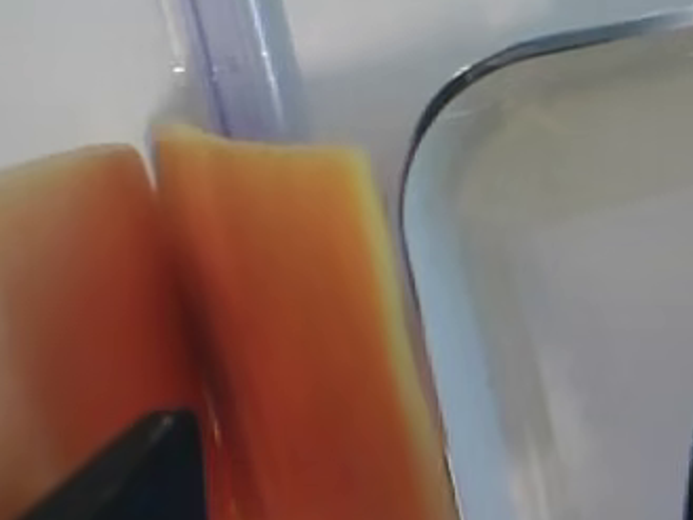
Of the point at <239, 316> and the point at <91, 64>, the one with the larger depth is the point at <91, 64>.
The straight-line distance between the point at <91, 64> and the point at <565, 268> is 4 in.
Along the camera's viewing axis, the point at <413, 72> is 8 in out.
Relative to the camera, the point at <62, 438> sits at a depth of 5 in.
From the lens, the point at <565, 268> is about 8 in away.
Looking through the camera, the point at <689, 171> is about 8 in away.
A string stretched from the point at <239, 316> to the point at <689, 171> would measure 4 in.
